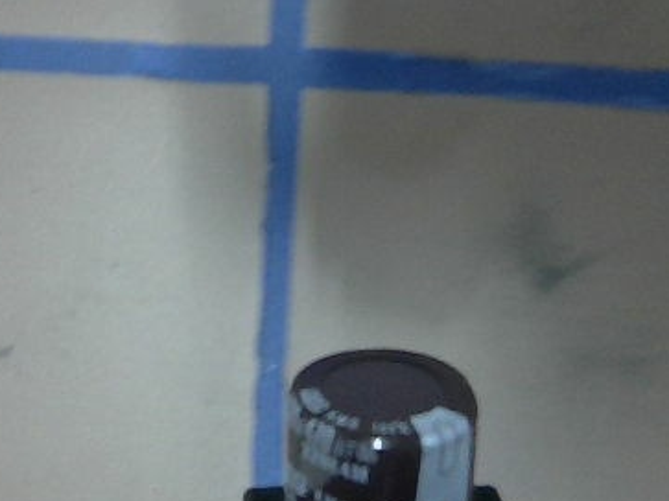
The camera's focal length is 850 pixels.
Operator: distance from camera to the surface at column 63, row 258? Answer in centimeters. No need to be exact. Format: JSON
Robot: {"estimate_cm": 25}
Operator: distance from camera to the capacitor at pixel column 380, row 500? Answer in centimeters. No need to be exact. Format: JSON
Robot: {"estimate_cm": 13}
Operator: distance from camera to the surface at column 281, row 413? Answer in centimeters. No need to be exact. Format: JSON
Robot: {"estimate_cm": 26}
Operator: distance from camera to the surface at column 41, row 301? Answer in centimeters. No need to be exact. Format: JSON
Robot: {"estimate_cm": 25}
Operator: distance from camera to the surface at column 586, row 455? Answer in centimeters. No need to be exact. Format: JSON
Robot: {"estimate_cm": 26}
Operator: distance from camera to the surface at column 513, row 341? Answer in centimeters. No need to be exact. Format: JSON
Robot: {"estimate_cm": 25}
